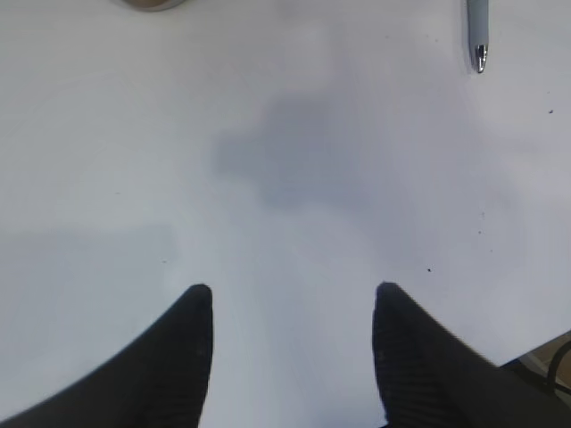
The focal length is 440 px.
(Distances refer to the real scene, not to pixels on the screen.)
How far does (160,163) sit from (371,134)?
129 millimetres

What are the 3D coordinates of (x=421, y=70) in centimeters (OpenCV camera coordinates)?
(8.7, -8.2, 28.1)

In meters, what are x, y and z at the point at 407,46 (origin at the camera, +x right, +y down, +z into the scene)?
(0.078, -0.098, 0.282)

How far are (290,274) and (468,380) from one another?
0.615ft

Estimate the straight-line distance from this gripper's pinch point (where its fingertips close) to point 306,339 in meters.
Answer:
0.144

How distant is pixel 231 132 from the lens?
26.4 centimetres

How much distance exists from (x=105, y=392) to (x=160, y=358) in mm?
13

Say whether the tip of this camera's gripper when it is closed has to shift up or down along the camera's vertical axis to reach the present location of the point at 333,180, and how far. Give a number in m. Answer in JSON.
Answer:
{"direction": "up", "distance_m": 0.043}

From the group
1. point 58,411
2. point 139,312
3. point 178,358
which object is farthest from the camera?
point 139,312

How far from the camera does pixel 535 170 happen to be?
282 millimetres

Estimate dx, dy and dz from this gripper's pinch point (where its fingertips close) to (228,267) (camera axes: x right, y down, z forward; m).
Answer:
(-0.035, 0.008, 0.135)

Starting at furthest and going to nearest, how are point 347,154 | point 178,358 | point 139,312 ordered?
point 347,154 → point 139,312 → point 178,358

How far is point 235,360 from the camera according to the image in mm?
250

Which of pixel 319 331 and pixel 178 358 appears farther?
pixel 319 331

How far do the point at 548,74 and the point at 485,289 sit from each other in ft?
0.483

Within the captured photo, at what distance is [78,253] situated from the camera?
0.247m

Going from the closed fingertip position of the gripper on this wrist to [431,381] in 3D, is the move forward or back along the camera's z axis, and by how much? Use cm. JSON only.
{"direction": "back", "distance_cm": 4.2}

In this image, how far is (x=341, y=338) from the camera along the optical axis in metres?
0.258

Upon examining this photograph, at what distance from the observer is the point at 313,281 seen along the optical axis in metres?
0.260

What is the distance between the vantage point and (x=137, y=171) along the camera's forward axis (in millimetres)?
256

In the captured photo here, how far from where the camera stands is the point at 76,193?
0.822 ft

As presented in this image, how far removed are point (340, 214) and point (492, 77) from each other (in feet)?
0.442

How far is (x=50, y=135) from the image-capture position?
252 mm

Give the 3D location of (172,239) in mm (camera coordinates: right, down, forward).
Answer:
(-65, 23, 254)

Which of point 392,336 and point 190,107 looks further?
point 190,107

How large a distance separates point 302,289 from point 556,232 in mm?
165

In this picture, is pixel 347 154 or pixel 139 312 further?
pixel 347 154
